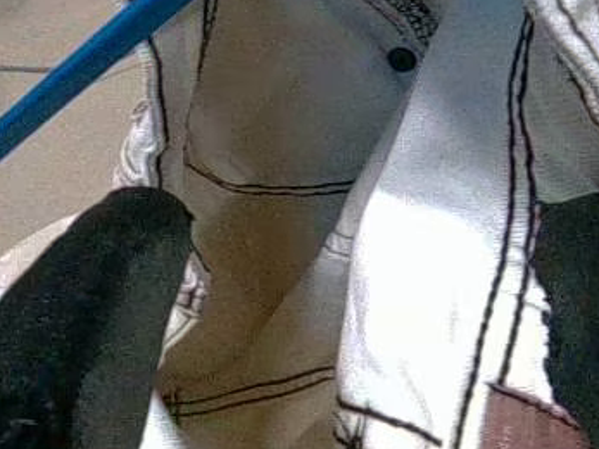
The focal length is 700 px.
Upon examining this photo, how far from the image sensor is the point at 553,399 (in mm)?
92

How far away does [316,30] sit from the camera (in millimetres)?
161

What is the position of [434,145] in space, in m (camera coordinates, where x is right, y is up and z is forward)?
(0.022, 0.013, 0.115)

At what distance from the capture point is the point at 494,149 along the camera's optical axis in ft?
0.340

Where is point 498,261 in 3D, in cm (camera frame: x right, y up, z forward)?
(3.0, -0.5, 10.5)

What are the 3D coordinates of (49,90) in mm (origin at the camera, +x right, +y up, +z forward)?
(-51, 27, 139)

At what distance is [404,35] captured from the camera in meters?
0.154

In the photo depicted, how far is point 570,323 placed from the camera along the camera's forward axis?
0.088 meters

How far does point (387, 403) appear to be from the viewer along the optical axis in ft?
0.393

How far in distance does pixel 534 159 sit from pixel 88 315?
6.3 centimetres

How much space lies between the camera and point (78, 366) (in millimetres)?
67

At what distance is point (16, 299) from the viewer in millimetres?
74

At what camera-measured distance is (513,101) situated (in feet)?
0.335

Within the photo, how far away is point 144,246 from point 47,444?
0.029m

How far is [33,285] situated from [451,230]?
0.212 ft
